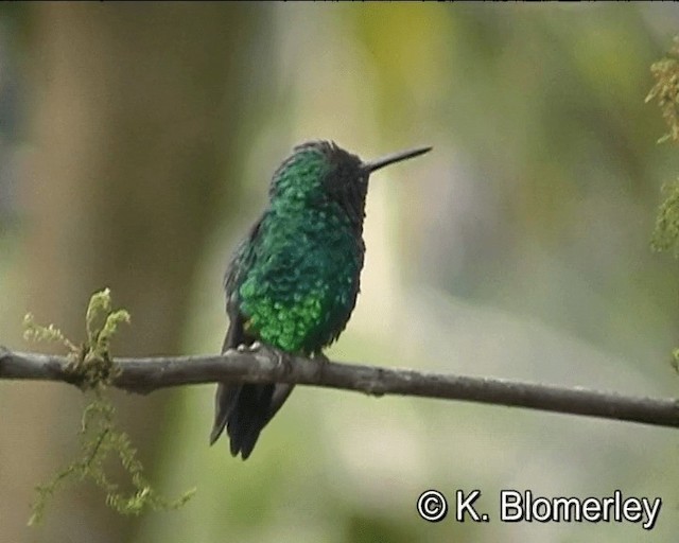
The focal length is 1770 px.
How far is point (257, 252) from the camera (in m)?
0.399
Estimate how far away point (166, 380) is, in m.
0.330
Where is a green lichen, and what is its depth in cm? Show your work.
Pixel: (98, 418)
Opposite edges: (91, 297), (115, 509)
Size in pixels = sqrt((115 - 91)^2 + (509 - 297)^2) = 213 px
Actual size ≈ 4.4 cm
Distance = focal length * actual size / size in pixels = 1770 * 4.4 / 213 = 36.6 cm
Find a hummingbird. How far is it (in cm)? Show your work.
Pixel: (296, 275)
Opposite edges: (232, 453), (344, 151)
Size in pixels = sqrt((344 - 232)^2 + (453 - 151)^2) = 322 px
Actual size ≈ 7.3 cm
Distance = focal length * actual size / size in pixels = 1770 * 7.3 / 322 = 40.1 cm
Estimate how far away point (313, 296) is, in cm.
39.7
